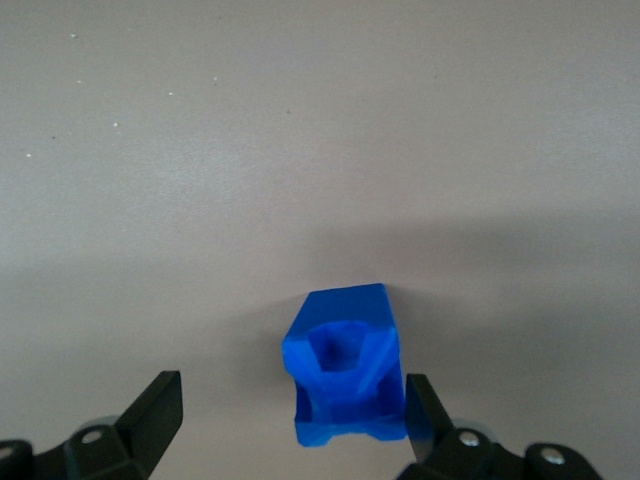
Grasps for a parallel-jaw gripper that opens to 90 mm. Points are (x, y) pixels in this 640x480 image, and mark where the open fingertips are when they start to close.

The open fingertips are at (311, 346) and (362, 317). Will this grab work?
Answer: No

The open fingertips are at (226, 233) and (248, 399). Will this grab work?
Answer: No

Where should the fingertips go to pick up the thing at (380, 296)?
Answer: [[275, 366], [423, 352]]

